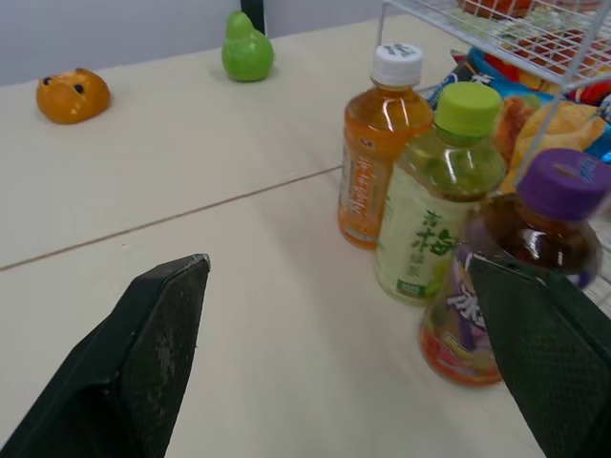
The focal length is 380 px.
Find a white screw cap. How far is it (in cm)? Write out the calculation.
Pixel: (397, 61)
Edge pixels: (373, 63), (421, 67)
Size in pixels = √((421 − 373)² + (67 − 63)²) = 48 px
Real size ≈ 2.9 cm
Depth = focal length × real size / size in pixels = 380 × 2.9 / 48 = 23.0 cm
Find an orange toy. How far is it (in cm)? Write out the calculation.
Pixel: (71, 97)
Edge pixels: (66, 72), (79, 121)
Size in pixels = √((79 − 66)² + (121 − 72)²) = 51 px
Real size ≈ 6.5 cm
Depth = focal length × real size / size in pixels = 380 × 6.5 / 51 = 48.4 cm
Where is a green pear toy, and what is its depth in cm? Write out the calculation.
Pixel: (246, 48)
Edge pixels: (223, 46), (271, 46)
Size in pixels = 271 − 223 = 48 px
Real size ≈ 6.6 cm
Depth = focal length × real size / size in pixels = 380 × 6.6 / 48 = 52.2 cm
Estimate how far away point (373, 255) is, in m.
0.339
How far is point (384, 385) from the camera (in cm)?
26.5
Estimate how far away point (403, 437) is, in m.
0.241
